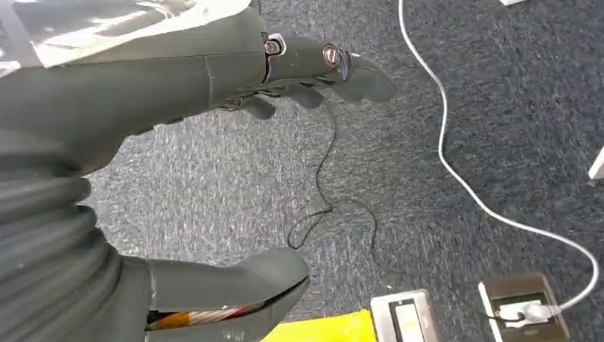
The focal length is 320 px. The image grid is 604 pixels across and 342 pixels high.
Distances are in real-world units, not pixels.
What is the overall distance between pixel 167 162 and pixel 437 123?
0.797 metres

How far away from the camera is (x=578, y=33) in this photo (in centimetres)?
75.4

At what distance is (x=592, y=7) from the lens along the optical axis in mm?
767

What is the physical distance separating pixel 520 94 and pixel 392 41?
36.5 cm

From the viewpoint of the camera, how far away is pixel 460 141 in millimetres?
746

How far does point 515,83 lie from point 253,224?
743 millimetres

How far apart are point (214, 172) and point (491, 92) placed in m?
0.767

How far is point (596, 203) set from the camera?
61.8 centimetres

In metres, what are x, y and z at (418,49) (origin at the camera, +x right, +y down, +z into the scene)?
(0.322, -0.337, 0.871)

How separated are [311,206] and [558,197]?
21.15 inches

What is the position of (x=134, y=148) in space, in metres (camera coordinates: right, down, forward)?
(-0.557, -0.074, 1.074)

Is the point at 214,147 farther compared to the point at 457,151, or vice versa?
the point at 214,147

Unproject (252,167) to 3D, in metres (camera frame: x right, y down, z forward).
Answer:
(-0.138, -0.011, 0.905)

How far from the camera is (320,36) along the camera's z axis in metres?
0.995

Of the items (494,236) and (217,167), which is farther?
(217,167)

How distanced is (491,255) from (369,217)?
265 millimetres

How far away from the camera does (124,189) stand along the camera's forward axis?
3.359 feet

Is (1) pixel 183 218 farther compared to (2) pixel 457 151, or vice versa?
(1) pixel 183 218

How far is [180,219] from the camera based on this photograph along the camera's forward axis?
0.920 metres

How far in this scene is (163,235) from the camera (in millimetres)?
919

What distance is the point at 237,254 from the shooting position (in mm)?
829
